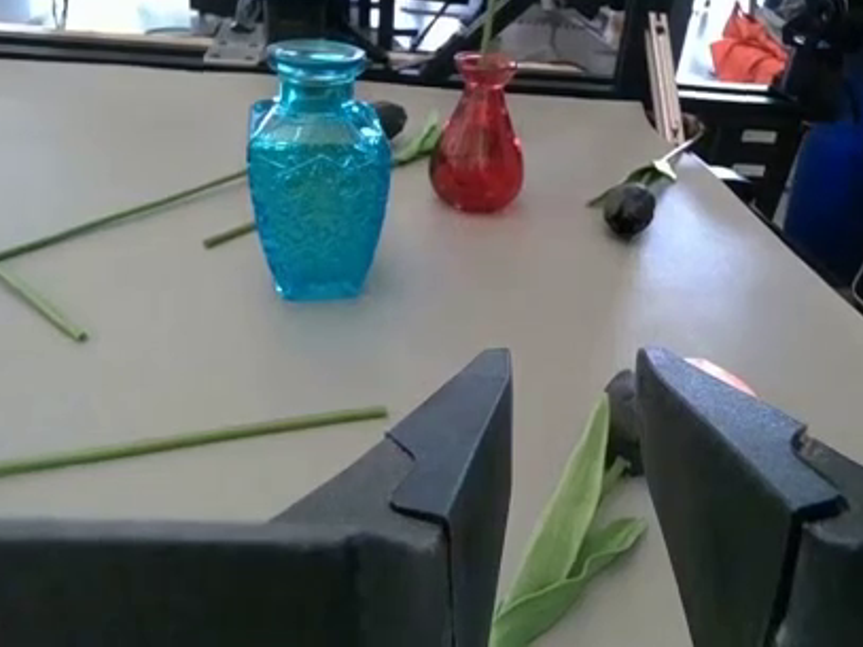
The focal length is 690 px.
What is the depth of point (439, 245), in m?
0.445
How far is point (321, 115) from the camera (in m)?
0.327
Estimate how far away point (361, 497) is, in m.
0.061
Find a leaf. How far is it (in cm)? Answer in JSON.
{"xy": [560, 518], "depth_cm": 24.6}
